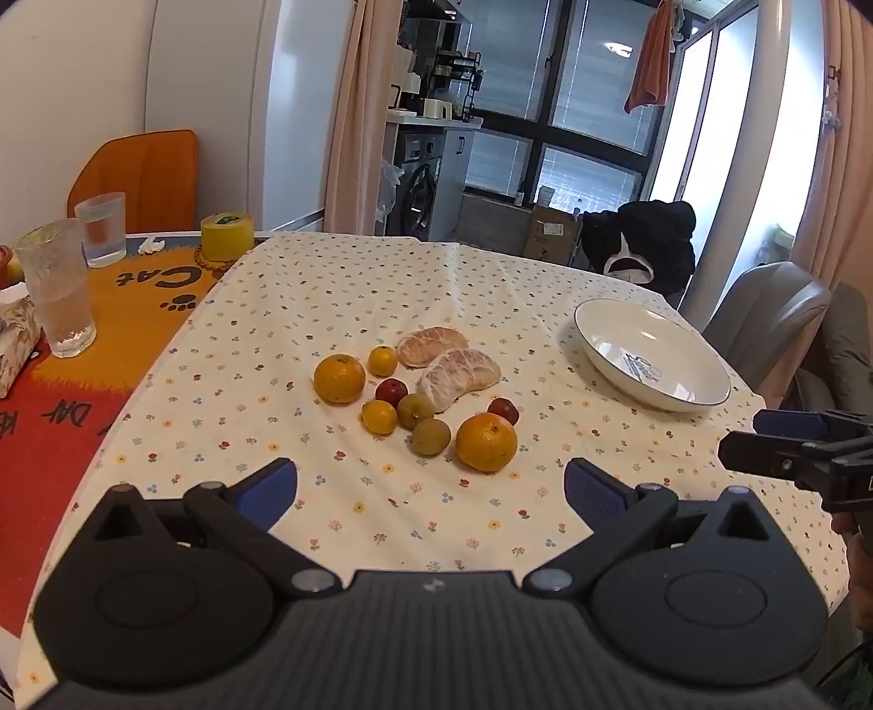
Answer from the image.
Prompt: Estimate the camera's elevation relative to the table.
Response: 0.215 meters

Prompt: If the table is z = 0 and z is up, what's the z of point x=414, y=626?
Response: 0.157 meters

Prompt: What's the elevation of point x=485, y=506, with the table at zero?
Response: 0.000 meters

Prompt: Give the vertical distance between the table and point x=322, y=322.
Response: 0.000 meters

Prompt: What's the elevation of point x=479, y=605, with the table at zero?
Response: 0.157 meters

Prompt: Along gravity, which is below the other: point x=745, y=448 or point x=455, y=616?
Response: point x=745, y=448

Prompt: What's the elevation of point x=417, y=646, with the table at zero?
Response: 0.158 meters

